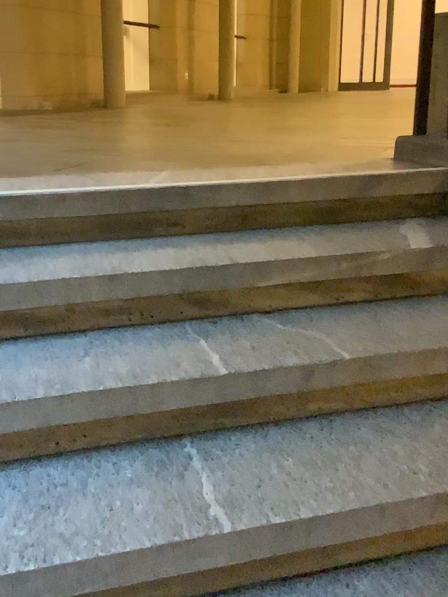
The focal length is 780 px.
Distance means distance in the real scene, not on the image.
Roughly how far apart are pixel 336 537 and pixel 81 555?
474 millimetres

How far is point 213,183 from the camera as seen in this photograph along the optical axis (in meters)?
2.25

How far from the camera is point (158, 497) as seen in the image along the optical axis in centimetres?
145

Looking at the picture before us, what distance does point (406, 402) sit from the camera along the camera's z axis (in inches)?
73.3

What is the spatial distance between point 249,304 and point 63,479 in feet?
2.33

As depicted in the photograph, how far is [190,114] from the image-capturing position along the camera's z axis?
191 inches

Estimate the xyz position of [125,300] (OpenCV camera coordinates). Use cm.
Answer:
(-24, 0, 189)

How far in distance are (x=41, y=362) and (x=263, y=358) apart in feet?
1.60

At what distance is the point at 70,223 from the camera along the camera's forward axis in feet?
6.92

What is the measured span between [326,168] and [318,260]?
1.83 ft

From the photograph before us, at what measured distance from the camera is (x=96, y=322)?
6.15ft

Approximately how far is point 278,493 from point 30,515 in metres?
0.45

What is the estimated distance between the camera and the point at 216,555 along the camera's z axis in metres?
1.37

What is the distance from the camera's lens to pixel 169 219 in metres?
2.22

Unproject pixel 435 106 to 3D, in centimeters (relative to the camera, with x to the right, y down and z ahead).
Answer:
(73, -67, 271)

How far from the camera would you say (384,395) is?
1820mm

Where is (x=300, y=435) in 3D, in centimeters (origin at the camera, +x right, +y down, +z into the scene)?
(17, 30, 172)
